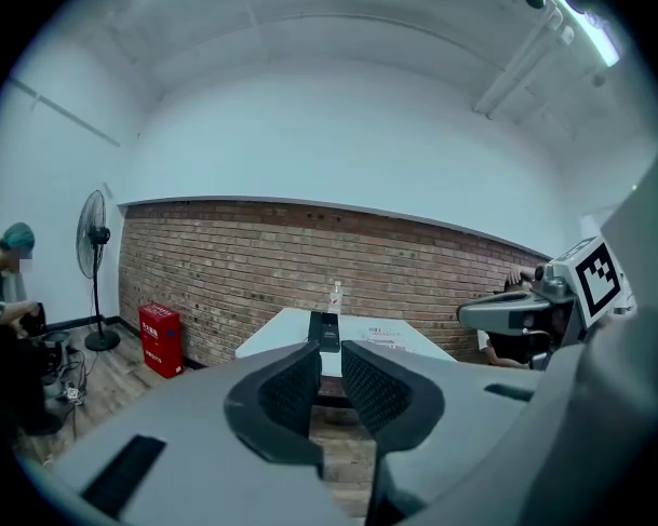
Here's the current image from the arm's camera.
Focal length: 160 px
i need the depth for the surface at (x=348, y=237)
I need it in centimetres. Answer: Its depth is about 106.1 cm.
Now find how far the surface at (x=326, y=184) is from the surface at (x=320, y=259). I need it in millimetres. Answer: 476 mm
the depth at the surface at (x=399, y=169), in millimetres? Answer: Depth: 918 mm.
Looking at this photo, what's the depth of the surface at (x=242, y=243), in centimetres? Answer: The surface at (x=242, y=243) sits about 108.0 cm away.
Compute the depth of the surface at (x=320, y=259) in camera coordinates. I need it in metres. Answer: I'd say 1.062 m.
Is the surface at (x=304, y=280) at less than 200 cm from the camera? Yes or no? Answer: Yes.
